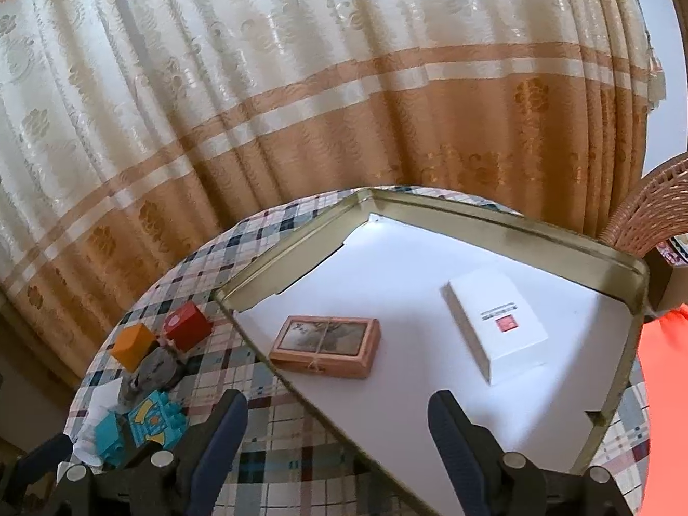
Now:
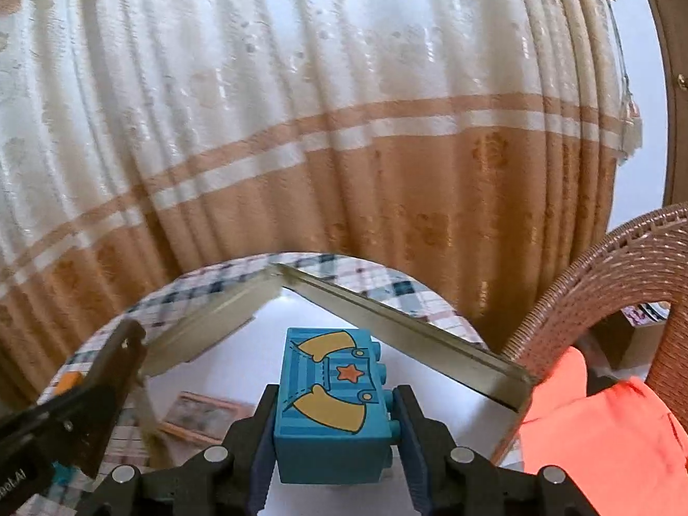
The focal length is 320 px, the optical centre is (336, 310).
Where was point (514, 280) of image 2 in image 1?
[561, 219]
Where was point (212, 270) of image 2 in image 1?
[277, 211]
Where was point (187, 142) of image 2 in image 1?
[242, 84]
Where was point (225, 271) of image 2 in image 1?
[292, 210]
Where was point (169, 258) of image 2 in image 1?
[220, 208]
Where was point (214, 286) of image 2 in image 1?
[285, 223]
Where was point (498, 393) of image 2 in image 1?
[609, 286]
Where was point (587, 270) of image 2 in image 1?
[644, 199]
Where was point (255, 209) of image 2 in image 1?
[317, 148]
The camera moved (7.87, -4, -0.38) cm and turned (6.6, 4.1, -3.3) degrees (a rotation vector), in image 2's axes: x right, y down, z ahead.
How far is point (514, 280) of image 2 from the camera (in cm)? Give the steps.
In image 1: (561, 219)
Lens distortion: too large to triangulate
Estimated depth ≈ 60.6 cm
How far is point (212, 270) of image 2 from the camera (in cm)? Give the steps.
In image 1: (277, 211)
Lens distortion: too large to triangulate
Estimated depth ≈ 47.5 cm
